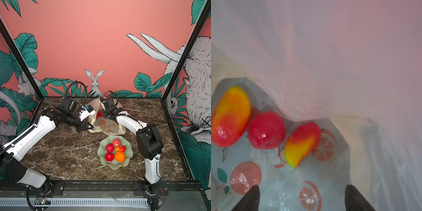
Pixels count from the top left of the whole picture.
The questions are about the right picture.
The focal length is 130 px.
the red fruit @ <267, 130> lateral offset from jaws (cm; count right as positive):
-5.6
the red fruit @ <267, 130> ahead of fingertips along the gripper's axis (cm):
10.7
